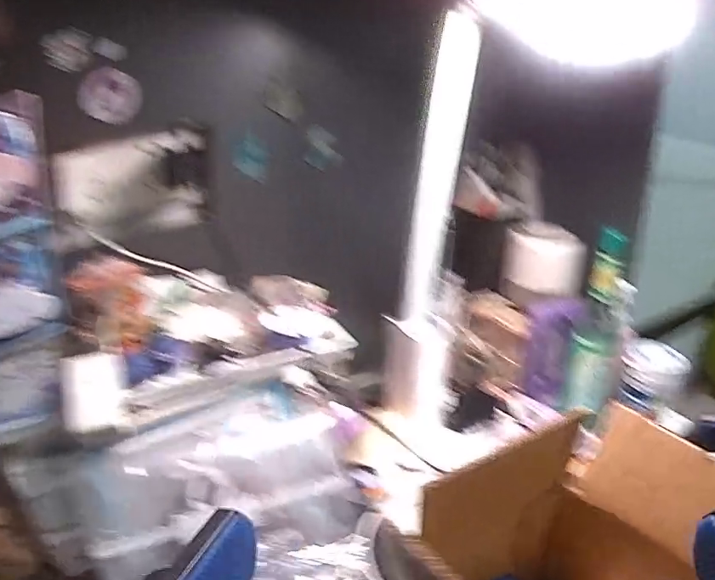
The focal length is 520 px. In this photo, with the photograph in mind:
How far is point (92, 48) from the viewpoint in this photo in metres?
0.420

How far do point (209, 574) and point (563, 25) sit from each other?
43.2cm

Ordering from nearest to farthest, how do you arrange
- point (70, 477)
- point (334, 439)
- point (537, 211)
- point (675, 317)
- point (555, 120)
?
point (70, 477) < point (334, 439) < point (555, 120) < point (537, 211) < point (675, 317)

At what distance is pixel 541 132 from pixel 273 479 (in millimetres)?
540

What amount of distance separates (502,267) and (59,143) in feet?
1.798

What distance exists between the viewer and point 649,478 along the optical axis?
27.9 centimetres

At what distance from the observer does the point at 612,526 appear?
0.288 meters

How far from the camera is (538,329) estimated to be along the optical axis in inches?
22.81

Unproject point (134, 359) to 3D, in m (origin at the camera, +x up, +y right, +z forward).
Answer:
(-0.049, -0.180, 0.386)

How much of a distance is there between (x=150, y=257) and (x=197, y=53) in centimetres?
21.1

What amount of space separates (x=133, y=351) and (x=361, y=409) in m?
0.245

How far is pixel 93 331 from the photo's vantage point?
0.392m

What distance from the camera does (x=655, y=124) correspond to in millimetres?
504

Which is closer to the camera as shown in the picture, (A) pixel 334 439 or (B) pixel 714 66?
(A) pixel 334 439

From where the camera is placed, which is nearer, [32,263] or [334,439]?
[32,263]

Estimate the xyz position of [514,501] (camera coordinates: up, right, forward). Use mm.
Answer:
(-131, 94, 291)

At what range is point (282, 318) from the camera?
445 mm

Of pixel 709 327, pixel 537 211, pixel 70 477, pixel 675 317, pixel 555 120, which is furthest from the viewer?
pixel 709 327

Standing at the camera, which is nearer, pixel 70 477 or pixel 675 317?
pixel 70 477

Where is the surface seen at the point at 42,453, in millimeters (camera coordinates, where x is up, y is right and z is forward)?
(-114, -258, 345)

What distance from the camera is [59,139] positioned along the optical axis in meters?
0.434

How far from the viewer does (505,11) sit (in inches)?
14.67

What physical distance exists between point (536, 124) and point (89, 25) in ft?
1.828
